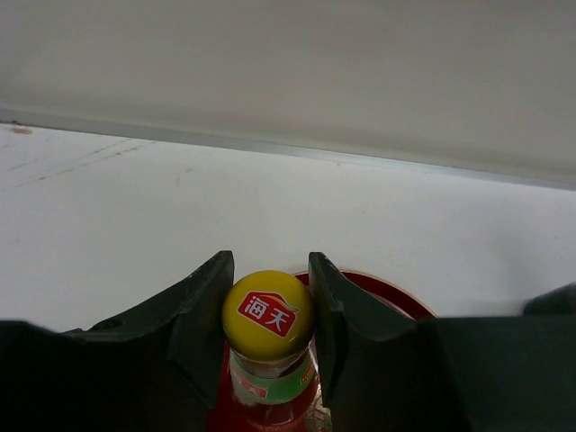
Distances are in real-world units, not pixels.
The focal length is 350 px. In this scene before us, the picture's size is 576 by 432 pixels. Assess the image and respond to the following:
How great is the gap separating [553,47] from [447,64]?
10.1cm

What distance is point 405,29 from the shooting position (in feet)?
1.189

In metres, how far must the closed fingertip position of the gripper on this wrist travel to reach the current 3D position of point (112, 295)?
0.315

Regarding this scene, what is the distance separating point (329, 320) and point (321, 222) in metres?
0.385

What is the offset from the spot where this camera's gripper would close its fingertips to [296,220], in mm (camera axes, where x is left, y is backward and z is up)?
(-25, -313, 17)

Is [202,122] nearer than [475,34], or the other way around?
[475,34]

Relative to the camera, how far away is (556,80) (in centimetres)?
39.9

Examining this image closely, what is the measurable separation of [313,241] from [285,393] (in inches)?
12.29

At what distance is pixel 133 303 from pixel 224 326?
0.314 meters

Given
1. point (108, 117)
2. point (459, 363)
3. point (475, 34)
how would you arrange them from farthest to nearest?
1. point (108, 117)
2. point (475, 34)
3. point (459, 363)

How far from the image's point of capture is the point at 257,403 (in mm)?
152

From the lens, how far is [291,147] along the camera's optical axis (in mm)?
522

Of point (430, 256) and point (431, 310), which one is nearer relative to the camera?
point (431, 310)

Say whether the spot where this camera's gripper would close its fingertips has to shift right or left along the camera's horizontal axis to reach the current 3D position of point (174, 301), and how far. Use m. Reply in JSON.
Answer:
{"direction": "left", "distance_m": 0.023}

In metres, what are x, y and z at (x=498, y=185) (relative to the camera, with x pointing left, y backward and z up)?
(-0.327, -0.525, 0.053)

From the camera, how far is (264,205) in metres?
0.469

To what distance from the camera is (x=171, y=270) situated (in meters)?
0.415

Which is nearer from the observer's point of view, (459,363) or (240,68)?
(459,363)

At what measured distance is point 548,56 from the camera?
374 millimetres

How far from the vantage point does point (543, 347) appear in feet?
0.102

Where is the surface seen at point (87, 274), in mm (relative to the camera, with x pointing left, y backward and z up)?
(224, -402, -62)

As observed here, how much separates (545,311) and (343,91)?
0.354 m

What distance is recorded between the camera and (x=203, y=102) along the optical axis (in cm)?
48.3

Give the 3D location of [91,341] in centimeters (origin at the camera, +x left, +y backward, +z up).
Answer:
(2.3, -4.3, -1.5)

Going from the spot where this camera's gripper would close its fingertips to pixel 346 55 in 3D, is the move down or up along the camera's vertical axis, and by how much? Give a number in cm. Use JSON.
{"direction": "up", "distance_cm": 20.5}

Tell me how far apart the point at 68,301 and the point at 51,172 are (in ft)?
0.608

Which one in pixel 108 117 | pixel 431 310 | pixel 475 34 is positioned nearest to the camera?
pixel 475 34
